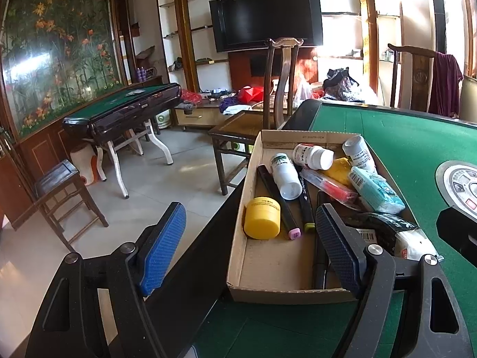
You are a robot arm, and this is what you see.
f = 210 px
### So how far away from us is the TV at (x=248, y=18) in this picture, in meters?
The camera is 1.98 meters from the TV at (x=248, y=18).

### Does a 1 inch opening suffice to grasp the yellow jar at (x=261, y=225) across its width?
No.

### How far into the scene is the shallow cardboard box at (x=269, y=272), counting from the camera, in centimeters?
It's 19 centimeters away.

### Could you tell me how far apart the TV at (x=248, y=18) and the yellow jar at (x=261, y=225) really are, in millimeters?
My estimate is 2361 millimeters.

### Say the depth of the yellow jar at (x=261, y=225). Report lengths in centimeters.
Around 22 centimeters.

